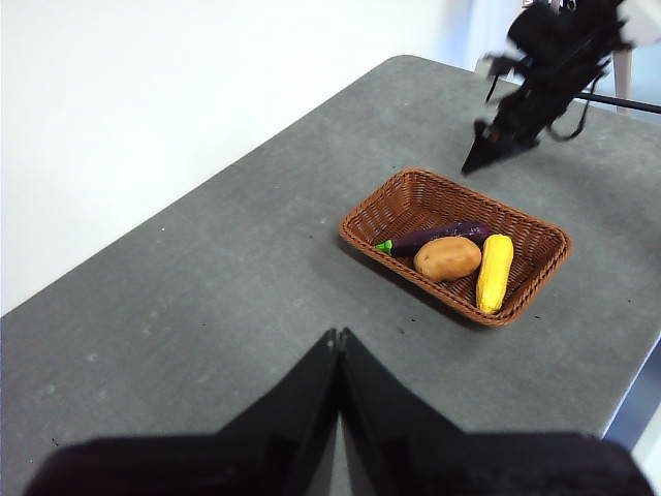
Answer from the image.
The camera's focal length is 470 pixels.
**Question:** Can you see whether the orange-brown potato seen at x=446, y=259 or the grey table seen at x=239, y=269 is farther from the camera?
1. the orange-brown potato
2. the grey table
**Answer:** 2

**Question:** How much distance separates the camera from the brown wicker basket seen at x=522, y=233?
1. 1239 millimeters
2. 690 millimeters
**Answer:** 2

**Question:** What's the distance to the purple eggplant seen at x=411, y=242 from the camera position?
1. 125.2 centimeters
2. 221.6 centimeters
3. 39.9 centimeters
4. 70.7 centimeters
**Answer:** 4

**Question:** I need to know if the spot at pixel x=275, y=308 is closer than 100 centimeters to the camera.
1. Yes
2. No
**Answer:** 1

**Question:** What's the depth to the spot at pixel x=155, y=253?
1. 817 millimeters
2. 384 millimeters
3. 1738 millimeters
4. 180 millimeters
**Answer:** 1

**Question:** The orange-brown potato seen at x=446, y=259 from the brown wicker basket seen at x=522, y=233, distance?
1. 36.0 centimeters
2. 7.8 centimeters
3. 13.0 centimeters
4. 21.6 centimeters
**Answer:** 3

